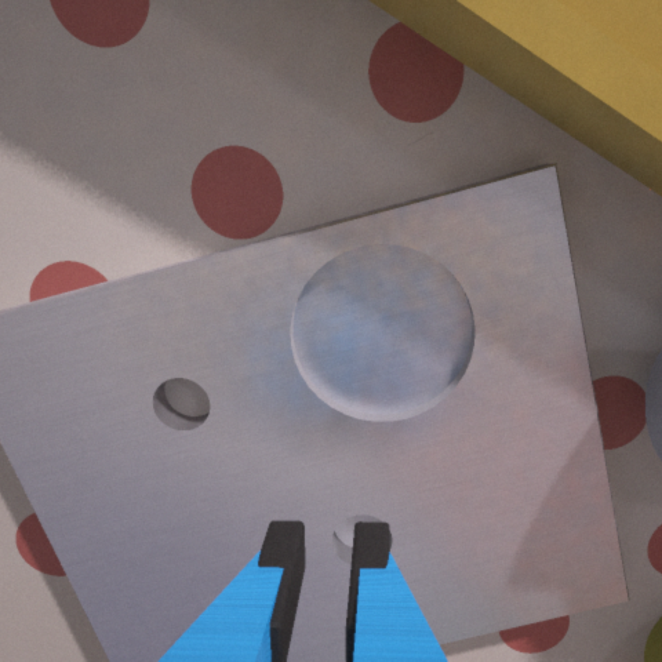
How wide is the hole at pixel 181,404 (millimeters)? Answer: 14
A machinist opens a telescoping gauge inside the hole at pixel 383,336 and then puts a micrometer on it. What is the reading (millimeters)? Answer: 43
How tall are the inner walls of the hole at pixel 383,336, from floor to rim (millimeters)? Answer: 4
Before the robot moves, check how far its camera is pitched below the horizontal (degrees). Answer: 74
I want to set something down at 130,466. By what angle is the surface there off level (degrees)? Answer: 0
